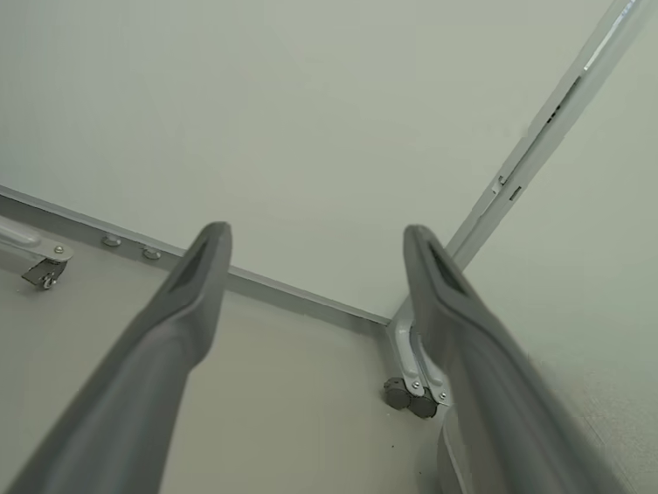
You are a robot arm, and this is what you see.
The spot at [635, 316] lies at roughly 115 centimeters from the camera.
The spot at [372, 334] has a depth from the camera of 111 centimeters.
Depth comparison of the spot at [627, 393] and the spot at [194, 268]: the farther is the spot at [627, 393].
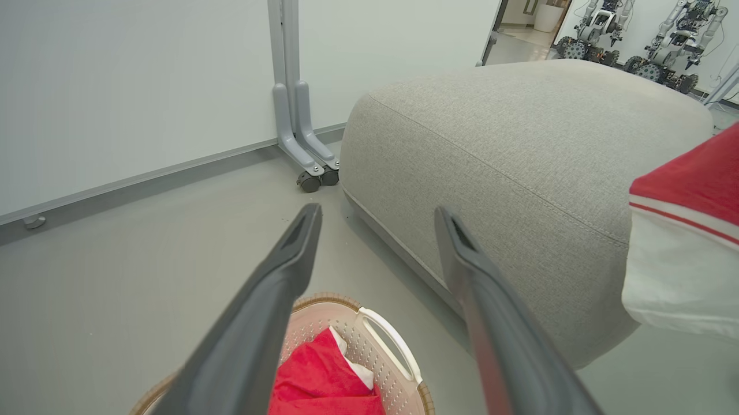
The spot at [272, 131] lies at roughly 81 centimeters from the camera.
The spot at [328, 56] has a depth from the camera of 80 centimeters.
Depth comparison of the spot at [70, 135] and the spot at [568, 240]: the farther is the spot at [70, 135].
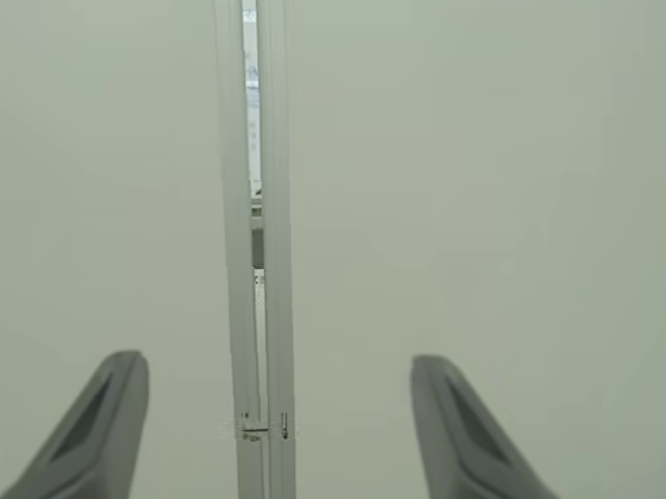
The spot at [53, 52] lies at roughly 81 centimeters from the camera.
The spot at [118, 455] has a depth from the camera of 9 centimeters.
